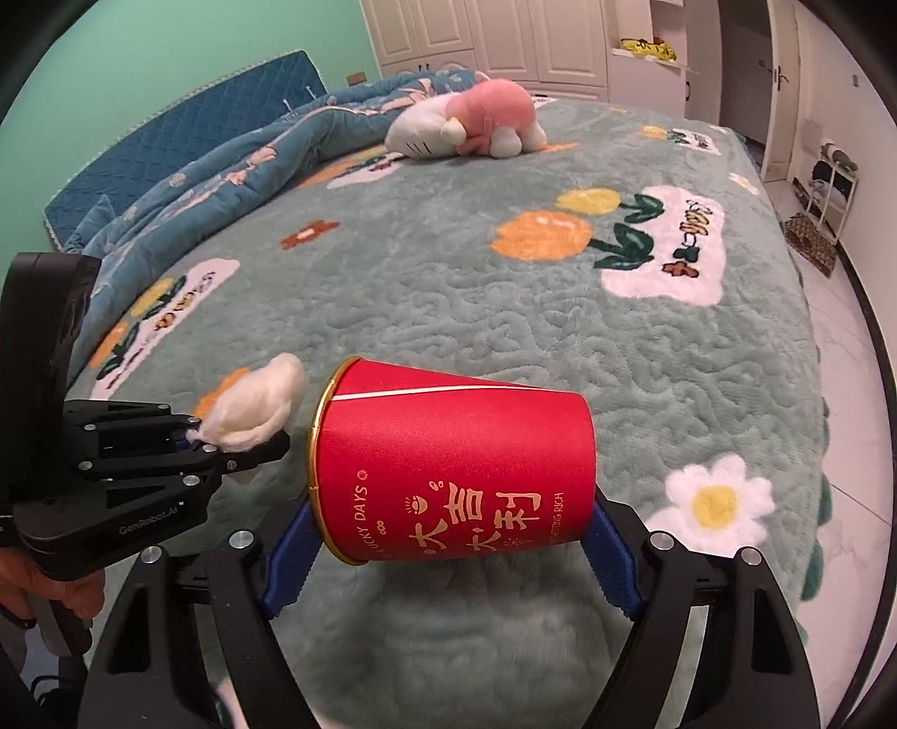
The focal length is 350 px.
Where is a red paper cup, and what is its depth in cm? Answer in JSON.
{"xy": [425, 464], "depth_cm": 8.8}
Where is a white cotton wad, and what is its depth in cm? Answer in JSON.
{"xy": [250, 411], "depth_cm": 14.0}
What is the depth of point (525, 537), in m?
0.09
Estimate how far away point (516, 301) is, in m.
0.23
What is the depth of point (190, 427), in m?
0.14
